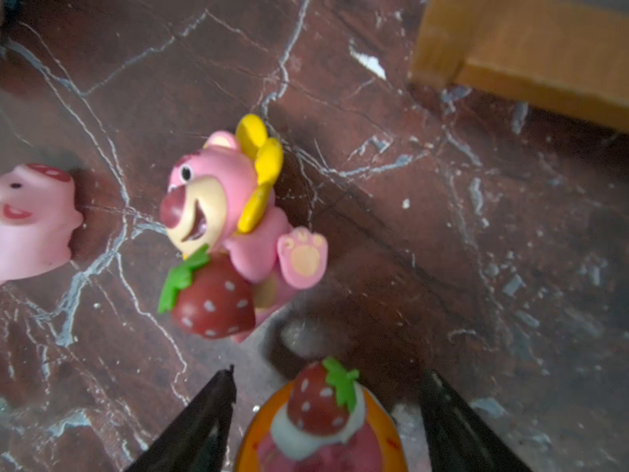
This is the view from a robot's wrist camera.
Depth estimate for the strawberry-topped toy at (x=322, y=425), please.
Around 2.6 in.

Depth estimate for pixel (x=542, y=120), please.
Around 3.2 in.

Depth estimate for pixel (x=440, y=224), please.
Around 3.6 in.

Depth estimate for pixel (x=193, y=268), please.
Around 2.5 in.

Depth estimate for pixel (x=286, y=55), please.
Around 3.9 in.

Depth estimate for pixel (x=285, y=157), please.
Around 4.0 in.

